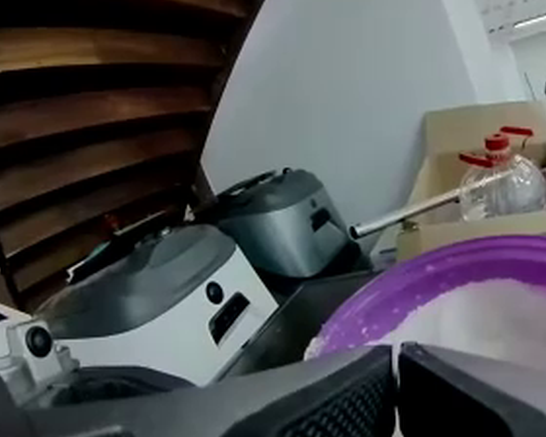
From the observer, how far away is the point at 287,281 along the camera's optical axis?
1.175m

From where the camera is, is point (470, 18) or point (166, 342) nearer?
point (166, 342)

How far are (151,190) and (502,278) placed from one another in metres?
1.965

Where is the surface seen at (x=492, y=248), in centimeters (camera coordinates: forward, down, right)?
(15.8, 2.3, 14.2)

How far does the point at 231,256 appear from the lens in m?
0.832

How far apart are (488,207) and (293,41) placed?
4.100ft

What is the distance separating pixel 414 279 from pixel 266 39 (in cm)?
159.4

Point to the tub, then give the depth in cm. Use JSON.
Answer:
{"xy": [517, 289], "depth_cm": 14.0}

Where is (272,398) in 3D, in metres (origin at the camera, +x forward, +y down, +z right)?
(0.076, 0.048, -0.003)

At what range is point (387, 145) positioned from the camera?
1348 millimetres

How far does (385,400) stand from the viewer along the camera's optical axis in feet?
0.306

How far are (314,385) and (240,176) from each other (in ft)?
6.051

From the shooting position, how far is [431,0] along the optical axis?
3.245 feet

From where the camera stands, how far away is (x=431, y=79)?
1118mm

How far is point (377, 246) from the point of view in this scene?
3.760ft

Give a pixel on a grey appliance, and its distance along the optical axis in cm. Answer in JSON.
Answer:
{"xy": [279, 219], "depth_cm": 117.0}

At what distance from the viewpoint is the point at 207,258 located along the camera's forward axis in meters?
0.762

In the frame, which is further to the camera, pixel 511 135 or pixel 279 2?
pixel 279 2

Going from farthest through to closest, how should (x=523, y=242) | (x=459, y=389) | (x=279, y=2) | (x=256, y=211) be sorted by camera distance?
(x=279, y=2) > (x=256, y=211) > (x=523, y=242) > (x=459, y=389)
